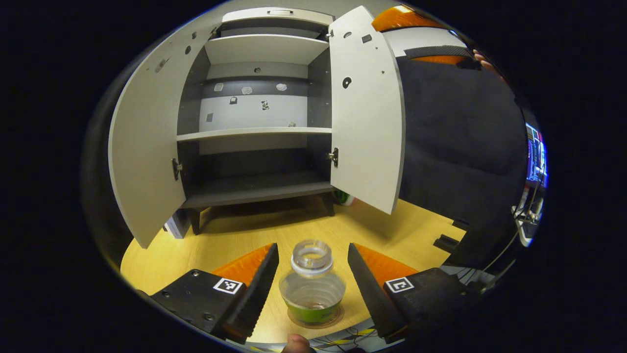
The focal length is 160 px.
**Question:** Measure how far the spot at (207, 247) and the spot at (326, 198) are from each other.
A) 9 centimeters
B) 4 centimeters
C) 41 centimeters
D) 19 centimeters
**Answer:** C) 41 centimeters

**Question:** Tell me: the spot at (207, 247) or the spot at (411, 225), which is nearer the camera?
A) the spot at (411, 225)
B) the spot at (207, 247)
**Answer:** B) the spot at (207, 247)

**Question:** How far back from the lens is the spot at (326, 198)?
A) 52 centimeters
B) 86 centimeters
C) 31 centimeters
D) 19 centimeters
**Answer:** A) 52 centimeters

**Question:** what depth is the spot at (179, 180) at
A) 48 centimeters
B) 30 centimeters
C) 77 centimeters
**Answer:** B) 30 centimeters

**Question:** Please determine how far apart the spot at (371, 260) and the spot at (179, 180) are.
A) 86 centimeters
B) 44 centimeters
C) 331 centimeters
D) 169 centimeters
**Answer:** B) 44 centimeters

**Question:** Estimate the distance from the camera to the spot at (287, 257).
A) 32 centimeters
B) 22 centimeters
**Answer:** A) 32 centimeters

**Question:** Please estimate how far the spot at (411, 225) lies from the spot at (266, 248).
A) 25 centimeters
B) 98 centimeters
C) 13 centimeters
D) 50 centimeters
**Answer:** D) 50 centimeters

